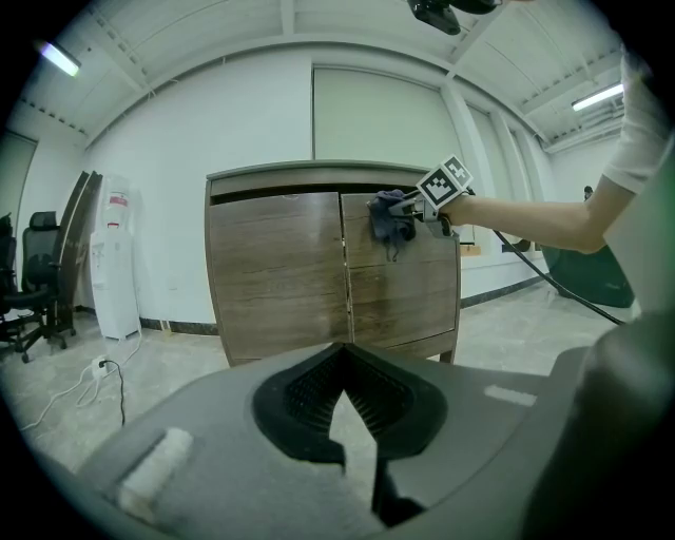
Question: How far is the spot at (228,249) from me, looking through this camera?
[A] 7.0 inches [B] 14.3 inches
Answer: B

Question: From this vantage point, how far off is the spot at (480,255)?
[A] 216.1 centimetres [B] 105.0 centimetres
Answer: B

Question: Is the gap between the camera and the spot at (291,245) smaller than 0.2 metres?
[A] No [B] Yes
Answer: A

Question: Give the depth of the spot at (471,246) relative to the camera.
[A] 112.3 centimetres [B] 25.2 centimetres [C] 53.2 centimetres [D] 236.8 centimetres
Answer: A

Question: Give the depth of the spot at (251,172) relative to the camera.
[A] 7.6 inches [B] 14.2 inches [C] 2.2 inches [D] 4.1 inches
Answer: B

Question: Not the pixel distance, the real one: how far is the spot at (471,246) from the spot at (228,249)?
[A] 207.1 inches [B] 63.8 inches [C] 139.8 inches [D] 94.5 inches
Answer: B

